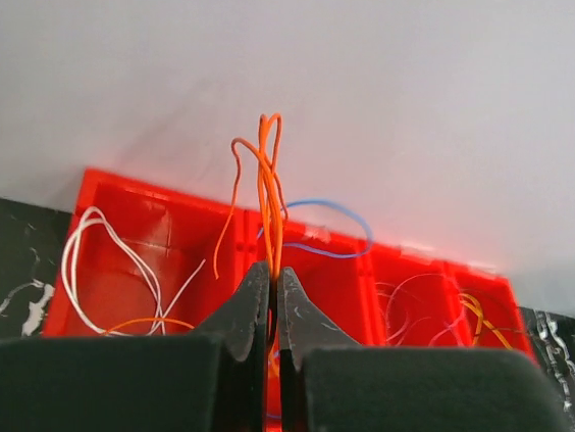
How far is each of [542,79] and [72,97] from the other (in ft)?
0.849

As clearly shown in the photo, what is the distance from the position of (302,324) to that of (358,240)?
0.960 feet

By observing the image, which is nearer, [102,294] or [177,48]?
[177,48]

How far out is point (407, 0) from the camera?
17.7 centimetres

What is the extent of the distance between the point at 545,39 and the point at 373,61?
8.4 centimetres

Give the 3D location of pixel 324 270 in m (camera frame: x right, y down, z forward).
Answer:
(0.036, 0.053, 0.390)

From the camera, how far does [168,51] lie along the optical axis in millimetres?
194

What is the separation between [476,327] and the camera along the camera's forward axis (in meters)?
0.479

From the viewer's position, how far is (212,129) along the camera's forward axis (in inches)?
9.52

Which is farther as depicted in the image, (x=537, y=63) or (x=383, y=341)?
(x=383, y=341)

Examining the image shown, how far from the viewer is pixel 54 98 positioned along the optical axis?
0.708 feet

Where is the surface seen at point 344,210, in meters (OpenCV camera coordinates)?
(0.047, -0.004, 0.333)

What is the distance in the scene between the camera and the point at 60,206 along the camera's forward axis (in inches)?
12.28

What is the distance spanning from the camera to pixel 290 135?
25.1cm

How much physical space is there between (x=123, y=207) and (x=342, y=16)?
20.0cm

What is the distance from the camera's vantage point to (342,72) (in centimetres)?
21.0

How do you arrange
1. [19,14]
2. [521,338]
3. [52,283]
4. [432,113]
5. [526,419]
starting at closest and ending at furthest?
[526,419] → [19,14] → [432,113] → [52,283] → [521,338]
